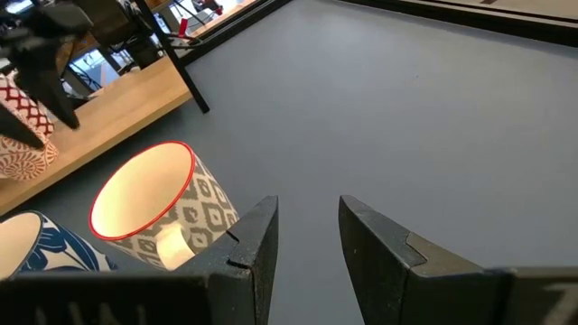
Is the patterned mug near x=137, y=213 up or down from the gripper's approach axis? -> It's down.
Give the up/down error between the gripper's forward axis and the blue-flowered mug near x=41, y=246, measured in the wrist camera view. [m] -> Looks like 0.078m down.
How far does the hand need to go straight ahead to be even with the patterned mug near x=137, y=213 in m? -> Approx. 0.092m.
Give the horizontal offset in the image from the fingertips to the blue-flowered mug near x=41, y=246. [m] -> It's 0.196m to the left.
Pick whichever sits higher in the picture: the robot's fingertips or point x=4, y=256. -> In the picture, the robot's fingertips appear higher than point x=4, y=256.
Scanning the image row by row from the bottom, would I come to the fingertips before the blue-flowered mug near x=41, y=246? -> No.
